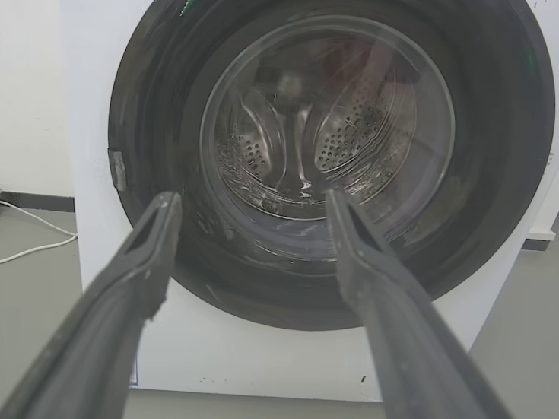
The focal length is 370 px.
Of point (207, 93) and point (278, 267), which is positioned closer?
point (207, 93)

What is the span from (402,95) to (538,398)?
2.335 feet

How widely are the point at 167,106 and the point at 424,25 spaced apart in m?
0.282

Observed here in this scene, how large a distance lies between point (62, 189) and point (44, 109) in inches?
9.69

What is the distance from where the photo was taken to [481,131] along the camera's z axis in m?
0.424

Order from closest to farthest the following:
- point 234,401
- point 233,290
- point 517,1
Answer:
point 517,1 → point 233,290 → point 234,401

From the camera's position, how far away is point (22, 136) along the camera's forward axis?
99.0 centimetres

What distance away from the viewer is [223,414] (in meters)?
0.649

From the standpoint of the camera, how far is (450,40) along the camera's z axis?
0.376m

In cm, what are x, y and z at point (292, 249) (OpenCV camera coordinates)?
(1.6, 5.4, 52.3)

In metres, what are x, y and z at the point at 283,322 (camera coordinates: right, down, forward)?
(0.004, 0.154, 0.527)

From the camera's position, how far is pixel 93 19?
36.4cm

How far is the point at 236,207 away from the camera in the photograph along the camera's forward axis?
0.513 m

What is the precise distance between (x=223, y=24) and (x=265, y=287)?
0.327m

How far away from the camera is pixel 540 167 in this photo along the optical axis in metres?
0.429

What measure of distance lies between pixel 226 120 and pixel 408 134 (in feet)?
0.782

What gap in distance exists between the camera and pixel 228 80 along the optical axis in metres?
0.421

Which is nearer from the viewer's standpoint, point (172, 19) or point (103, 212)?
point (172, 19)

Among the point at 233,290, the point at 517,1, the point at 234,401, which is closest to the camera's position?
the point at 517,1

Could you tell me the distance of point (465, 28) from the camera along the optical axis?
0.365 meters

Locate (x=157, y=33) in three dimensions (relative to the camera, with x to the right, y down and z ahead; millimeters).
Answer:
(-121, -174, 351)

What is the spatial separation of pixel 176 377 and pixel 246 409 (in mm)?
134

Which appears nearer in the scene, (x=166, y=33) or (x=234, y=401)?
(x=166, y=33)
